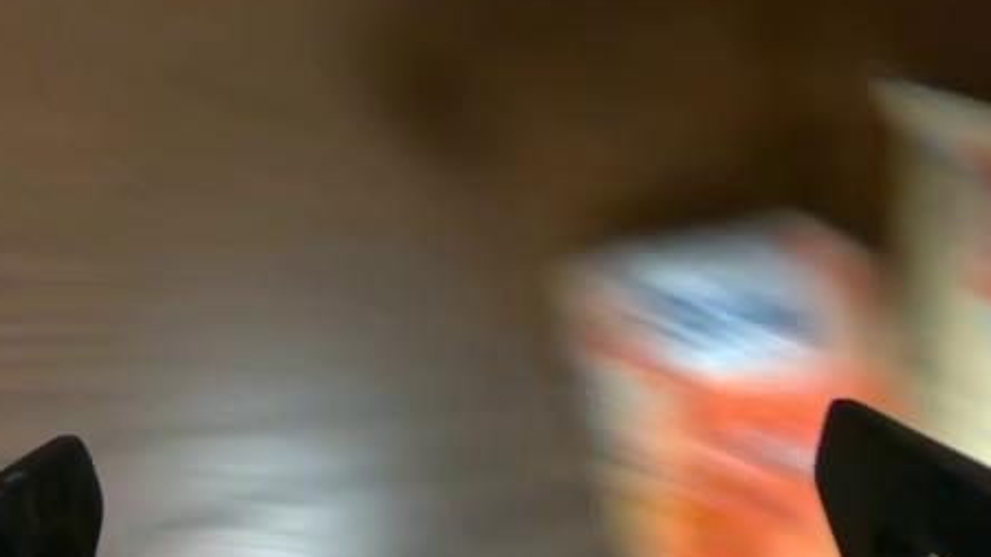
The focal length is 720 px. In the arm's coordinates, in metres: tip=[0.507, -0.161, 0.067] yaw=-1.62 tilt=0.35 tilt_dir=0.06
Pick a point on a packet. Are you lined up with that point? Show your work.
Packet: pixel (721, 318)
Where the gripper would land: (452, 342)
Offset right in the picture ≈ 0.060 m
Offset up in the picture ≈ 0.009 m
Picture right, in the arm's axes = (cos(yaw), sin(yaw)) = (cos(-1.62), sin(-1.62)) = (-0.049, -0.999)
Picture up, in the arm's axes = (-sin(yaw), cos(yaw)) = (0.999, -0.049)
Move = offset right * picture right + offset up * picture up = 0.060 * (-0.049, -0.999) + 0.009 * (0.999, -0.049) = (0.006, -0.060) m
Target = tip + move = (0.507, -0.161) + (0.006, -0.060) = (0.513, -0.221) m
Distance to move = sqrt(0.006^2 + (-0.060)^2) = 0.060 m
Lined up (within 0.02 m)? 0.060 >= 0.02, so no
